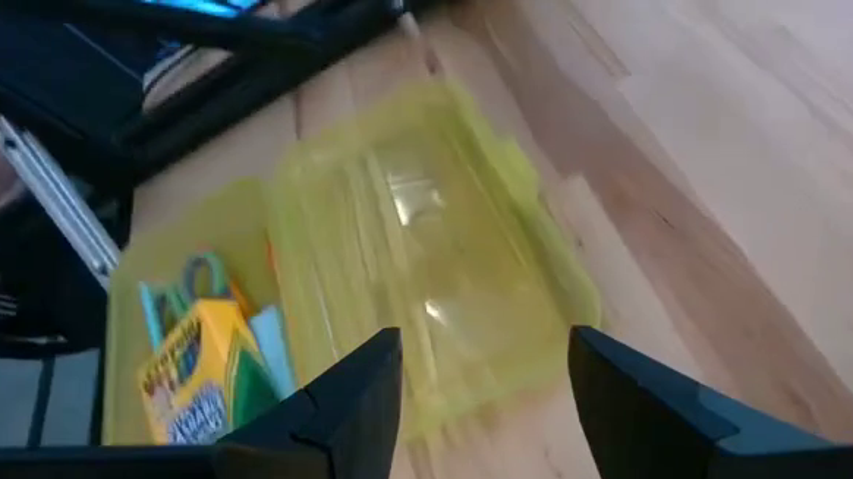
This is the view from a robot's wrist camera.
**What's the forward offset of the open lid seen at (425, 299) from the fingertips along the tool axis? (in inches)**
6.0in

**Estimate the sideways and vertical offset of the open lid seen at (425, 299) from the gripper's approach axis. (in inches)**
0.9in left, then 2.3in down

